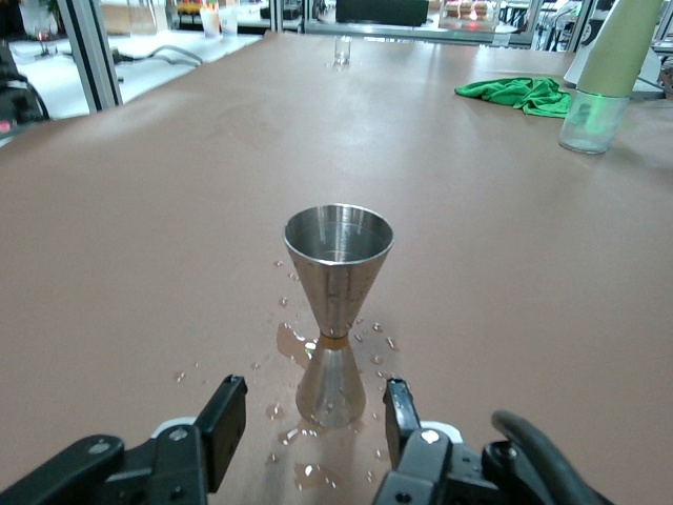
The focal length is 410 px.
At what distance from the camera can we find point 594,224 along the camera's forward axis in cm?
43.8

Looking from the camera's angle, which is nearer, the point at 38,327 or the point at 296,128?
the point at 38,327

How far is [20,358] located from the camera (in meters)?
0.258

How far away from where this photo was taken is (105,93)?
2.107 feet

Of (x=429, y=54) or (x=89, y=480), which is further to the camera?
(x=429, y=54)

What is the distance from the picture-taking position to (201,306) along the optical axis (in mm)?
305

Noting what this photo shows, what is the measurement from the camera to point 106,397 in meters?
0.238

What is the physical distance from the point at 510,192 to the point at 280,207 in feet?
0.922

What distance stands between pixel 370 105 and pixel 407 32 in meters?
1.582

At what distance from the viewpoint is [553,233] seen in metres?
0.419

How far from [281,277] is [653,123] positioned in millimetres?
827

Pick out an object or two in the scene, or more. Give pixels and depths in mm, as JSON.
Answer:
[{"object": "silvery metal cup", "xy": [337, 310], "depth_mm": 180}]

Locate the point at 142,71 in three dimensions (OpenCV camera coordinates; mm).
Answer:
(-494, -465, 1012)

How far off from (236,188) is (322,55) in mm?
965

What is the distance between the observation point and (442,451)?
0.354ft

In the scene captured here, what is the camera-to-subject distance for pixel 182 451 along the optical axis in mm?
106

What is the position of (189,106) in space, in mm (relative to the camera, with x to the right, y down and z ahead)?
(-272, -272, 736)

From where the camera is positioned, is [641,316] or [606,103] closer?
[641,316]
